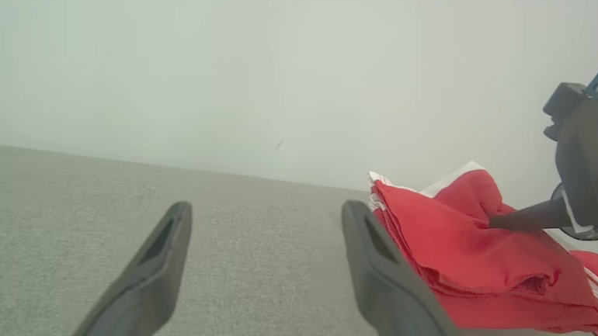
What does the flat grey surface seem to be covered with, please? Grey woven fabric, it seems
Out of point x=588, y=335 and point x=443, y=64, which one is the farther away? Point x=443, y=64
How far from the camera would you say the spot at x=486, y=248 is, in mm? Approx. 339 mm
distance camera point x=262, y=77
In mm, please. Approx. 636 mm
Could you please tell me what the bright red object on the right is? It is a piece of red cloth, folded or bunched up.
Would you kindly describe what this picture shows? Two dark gripper fingers reach over a grey surface in front of a pale wall, while another dark device at the right touches a bunched red cloth with some white showing.
